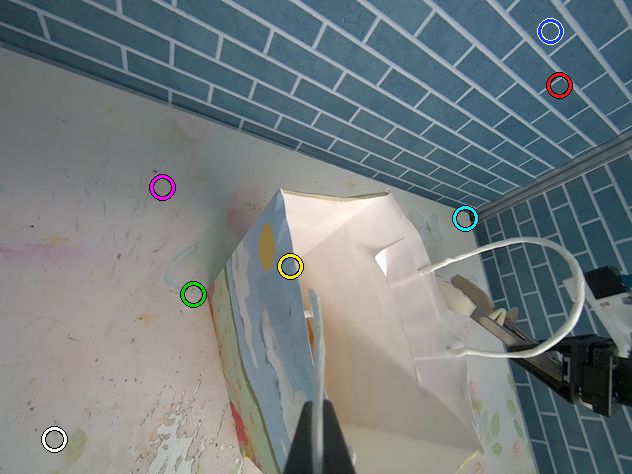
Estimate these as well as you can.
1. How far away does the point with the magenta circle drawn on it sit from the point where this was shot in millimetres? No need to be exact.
Roughly 409 mm.
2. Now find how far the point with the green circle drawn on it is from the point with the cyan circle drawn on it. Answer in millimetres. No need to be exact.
Roughly 794 mm.
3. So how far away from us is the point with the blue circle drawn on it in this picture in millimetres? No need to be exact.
Roughly 420 mm.
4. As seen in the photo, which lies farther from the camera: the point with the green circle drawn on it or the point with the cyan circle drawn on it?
The point with the cyan circle drawn on it.
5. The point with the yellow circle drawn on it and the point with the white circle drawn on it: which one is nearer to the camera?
The point with the yellow circle drawn on it.
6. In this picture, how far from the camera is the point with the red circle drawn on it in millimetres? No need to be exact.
Roughly 499 mm.
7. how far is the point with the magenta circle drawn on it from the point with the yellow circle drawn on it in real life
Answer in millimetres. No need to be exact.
Roughly 348 mm.
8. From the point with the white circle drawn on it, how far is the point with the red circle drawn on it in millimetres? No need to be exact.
Roughly 869 mm.
